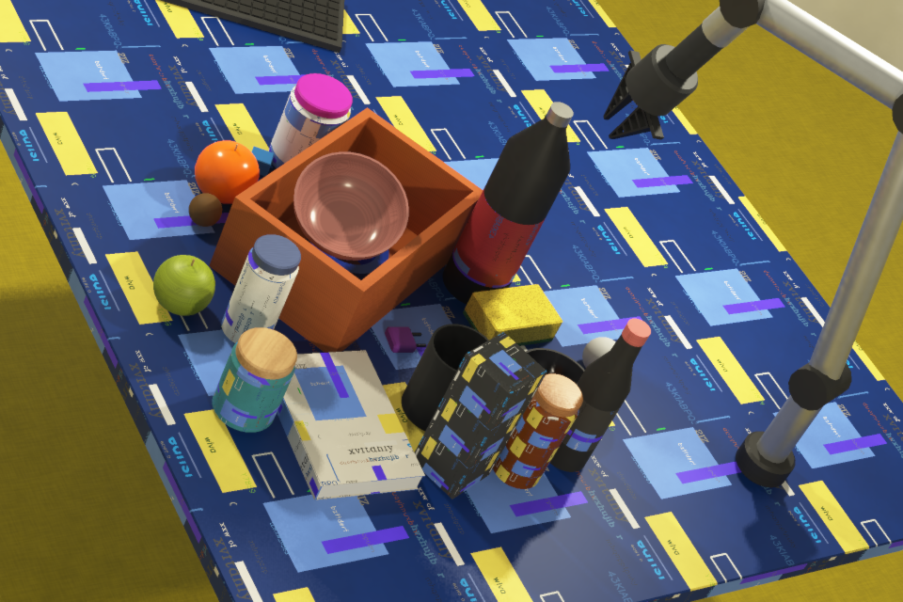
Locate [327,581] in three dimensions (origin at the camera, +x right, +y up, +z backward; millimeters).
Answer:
(-137, -310, -2133)

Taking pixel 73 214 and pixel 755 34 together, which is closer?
pixel 73 214

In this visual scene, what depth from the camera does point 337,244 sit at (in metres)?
2.406

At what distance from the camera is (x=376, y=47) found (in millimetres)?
2893

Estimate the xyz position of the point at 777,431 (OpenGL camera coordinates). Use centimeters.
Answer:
(41.5, -16.6, -246.0)

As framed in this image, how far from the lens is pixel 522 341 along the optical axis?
2521 mm

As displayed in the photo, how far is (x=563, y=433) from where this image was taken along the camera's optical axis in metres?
2.276

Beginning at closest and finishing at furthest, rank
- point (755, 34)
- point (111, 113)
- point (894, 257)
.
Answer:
point (111, 113), point (894, 257), point (755, 34)

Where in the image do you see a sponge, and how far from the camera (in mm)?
(514,314), 2506 mm

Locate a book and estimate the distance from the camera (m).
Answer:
(345, 428), 2.272 m

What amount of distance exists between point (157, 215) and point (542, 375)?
0.571 metres

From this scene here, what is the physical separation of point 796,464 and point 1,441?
1256mm

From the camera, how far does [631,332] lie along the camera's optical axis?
2.256 metres

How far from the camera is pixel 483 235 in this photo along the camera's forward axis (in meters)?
2.480

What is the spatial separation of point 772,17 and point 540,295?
0.502m

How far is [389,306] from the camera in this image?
2.467 m

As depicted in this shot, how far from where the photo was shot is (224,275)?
241.8 centimetres

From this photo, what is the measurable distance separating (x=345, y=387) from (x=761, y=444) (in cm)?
55.9
